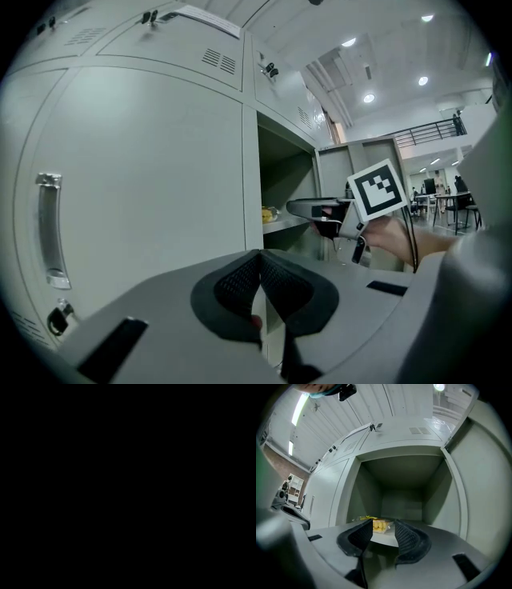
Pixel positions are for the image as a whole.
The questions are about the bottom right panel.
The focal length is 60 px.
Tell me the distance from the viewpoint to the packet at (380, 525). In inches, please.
5.7
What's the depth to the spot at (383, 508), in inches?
18.8
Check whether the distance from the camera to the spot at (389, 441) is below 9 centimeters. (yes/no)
no
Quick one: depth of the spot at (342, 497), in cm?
12.8
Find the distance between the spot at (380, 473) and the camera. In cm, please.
28.6
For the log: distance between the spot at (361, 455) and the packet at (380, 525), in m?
0.207
